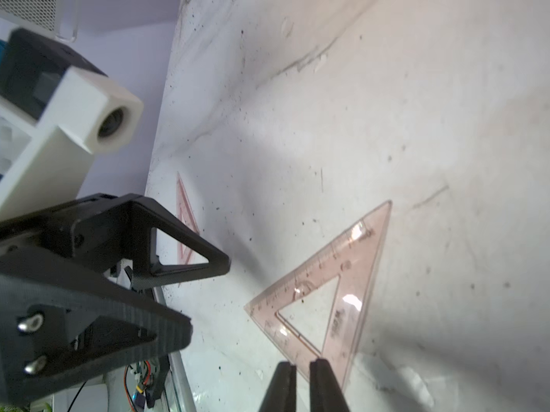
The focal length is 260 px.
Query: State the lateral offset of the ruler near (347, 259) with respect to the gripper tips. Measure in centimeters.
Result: 2.0 centimeters right.
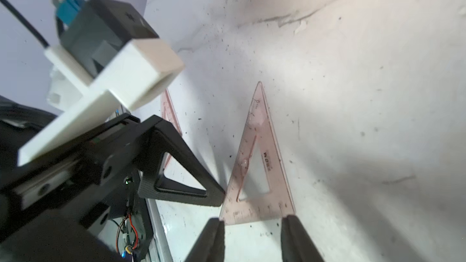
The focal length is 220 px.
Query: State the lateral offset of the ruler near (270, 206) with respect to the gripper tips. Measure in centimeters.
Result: 1.2 centimeters right.
